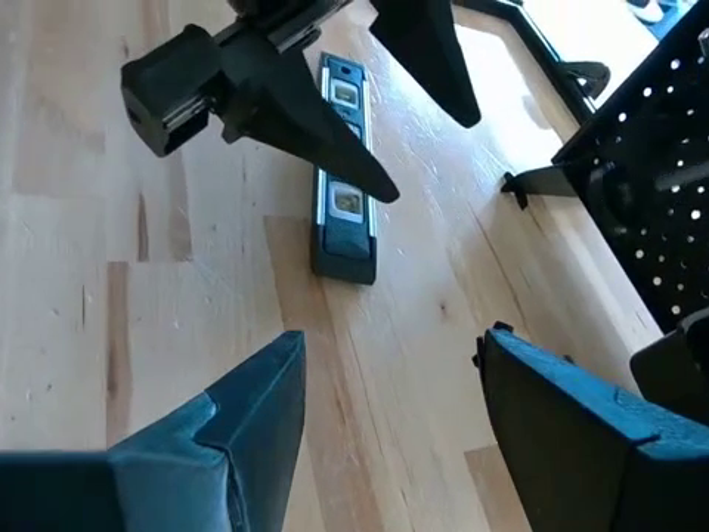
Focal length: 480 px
Q1. Calculate the distance from the point at (223, 355) to the point at (58, 271). Give it in centimetres. No need to be exact. Write numbers in words.
A1. nine centimetres

Q2. How far away from the viewer does the point at (569, 407) sit (centimetres)? No need to be exact. Write numbers in words.
A2. seven centimetres

Q3. Can you measure the point at (389, 263) to the point at (411, 411) (centimetres)? No need to be exact. Write numbers in words.
A3. ten centimetres

Q4. Tell me the distance between the point at (327, 336) and the point at (467, 217). Give it in centimetres. No need to be exact. Write numbers in words.
A4. seventeen centimetres

